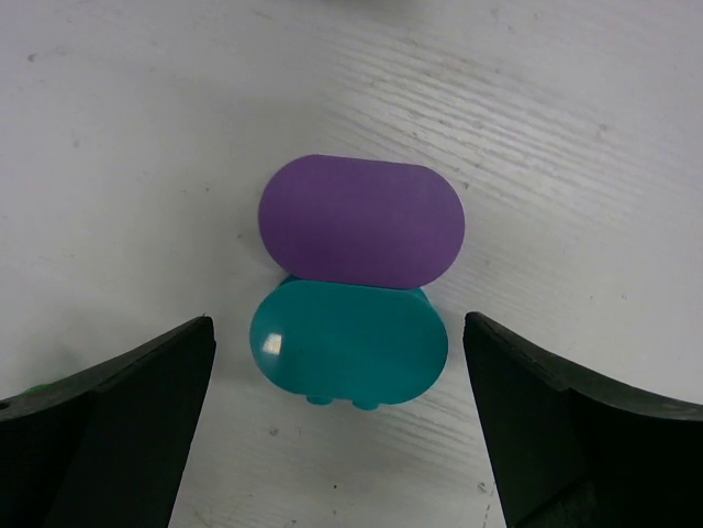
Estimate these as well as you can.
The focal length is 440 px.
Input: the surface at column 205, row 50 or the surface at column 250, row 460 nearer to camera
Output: Of the surface at column 205, row 50 and the surface at column 250, row 460, the lower depth value goes to the surface at column 205, row 50.
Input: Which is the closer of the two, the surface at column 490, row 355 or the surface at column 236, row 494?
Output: In the depth comparison of the surface at column 490, row 355 and the surface at column 236, row 494, the closer one is the surface at column 490, row 355.
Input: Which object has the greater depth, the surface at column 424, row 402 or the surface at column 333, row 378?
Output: In this photo, of the surface at column 424, row 402 and the surface at column 333, row 378, the more distant one is the surface at column 424, row 402.
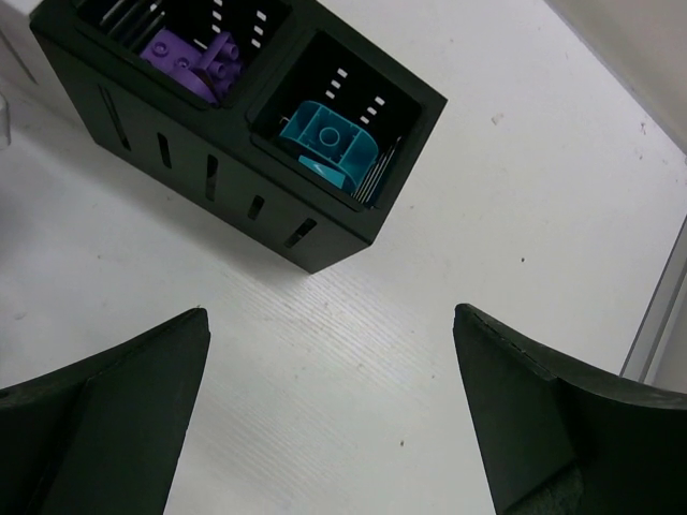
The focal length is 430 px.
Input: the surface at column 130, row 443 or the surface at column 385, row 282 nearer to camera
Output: Of the surface at column 130, row 443 and the surface at column 385, row 282, the lower depth value goes to the surface at column 130, row 443.
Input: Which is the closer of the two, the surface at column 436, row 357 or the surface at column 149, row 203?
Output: In the depth comparison of the surface at column 436, row 357 and the surface at column 149, row 203, the closer one is the surface at column 149, row 203.
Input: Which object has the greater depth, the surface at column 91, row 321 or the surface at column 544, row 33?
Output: In this photo, of the surface at column 91, row 321 and the surface at column 544, row 33, the more distant one is the surface at column 544, row 33.
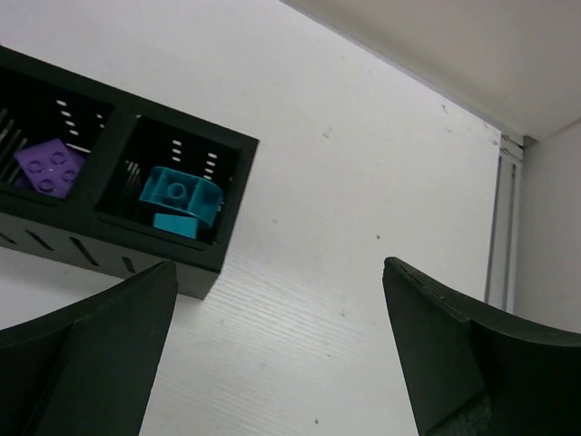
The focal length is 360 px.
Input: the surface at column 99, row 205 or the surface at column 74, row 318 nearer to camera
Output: Of the surface at column 99, row 205 and the surface at column 74, row 318, the lower depth value goes to the surface at column 74, row 318.
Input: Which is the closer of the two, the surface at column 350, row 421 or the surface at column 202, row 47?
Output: In the depth comparison of the surface at column 350, row 421 and the surface at column 202, row 47, the closer one is the surface at column 350, row 421.
